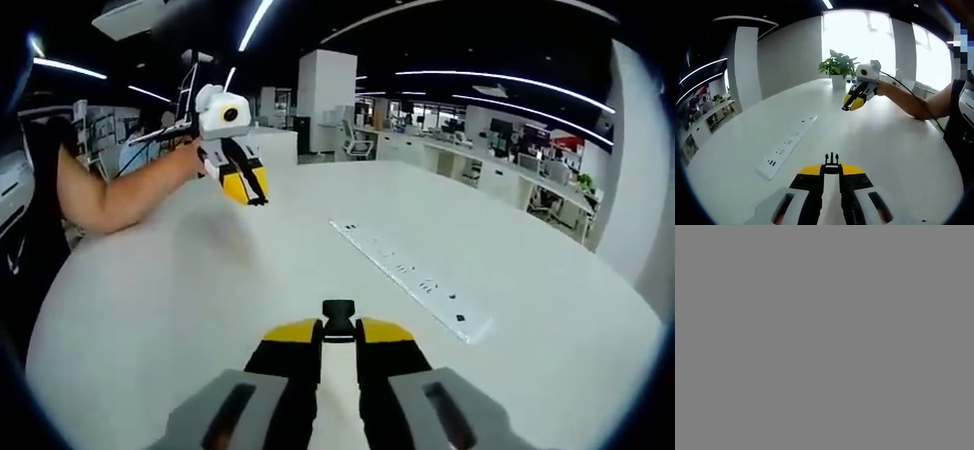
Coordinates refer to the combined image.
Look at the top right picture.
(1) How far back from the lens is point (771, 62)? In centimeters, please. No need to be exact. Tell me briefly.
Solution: Measured from the camera, point (771, 62) is 219 centimeters away.
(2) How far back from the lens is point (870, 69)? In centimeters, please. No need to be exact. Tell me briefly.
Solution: Measured from the camera, point (870, 69) is 28 centimeters away.
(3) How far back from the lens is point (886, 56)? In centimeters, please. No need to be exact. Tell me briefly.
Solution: Measured from the camera, point (886, 56) is 163 centimeters away.
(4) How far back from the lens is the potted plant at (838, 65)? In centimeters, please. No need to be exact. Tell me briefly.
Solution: Measured from the camera, the potted plant at (838, 65) is 75 centimeters away.
